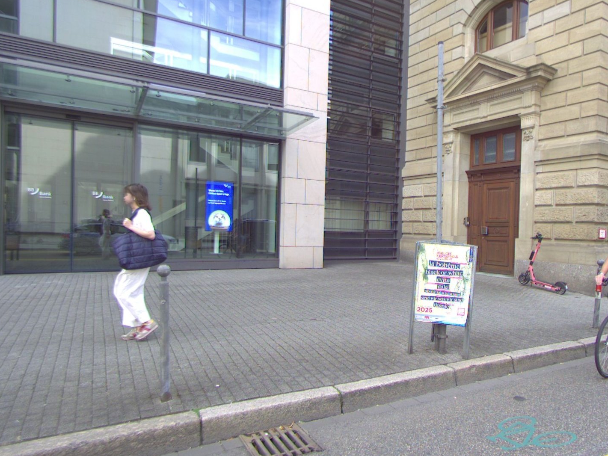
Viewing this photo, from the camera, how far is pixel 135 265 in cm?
464

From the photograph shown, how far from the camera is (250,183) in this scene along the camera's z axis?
1253 inches

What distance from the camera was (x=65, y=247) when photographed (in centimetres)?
966

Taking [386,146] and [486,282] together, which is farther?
[386,146]

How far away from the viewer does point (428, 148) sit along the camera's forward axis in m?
13.1

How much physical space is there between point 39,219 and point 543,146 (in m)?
25.3

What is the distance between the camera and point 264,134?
1102cm

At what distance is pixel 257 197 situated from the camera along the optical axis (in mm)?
32482

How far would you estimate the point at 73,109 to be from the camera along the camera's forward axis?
944 centimetres

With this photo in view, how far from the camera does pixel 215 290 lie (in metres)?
7.85

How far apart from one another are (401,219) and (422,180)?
4.86 feet

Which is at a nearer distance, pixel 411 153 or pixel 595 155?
pixel 595 155

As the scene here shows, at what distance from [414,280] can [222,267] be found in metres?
6.97

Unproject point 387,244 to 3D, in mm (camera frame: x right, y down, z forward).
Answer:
(2845, 528, 14011)

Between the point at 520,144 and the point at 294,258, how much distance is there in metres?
6.47

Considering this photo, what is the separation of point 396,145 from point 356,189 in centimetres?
210

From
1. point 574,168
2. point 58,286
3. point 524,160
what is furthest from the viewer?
point 524,160

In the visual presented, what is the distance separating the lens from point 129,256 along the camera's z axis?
4.64 metres

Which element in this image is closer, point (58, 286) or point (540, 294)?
point (58, 286)

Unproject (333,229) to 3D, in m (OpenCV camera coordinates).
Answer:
(0.92, 0.05, 13.15)

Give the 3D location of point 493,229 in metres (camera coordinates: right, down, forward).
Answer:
(5.41, 0.03, 11.57)

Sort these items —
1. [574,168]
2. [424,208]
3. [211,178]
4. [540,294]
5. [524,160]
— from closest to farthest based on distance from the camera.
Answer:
[540,294]
[574,168]
[524,160]
[424,208]
[211,178]

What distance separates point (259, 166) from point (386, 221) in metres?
19.3
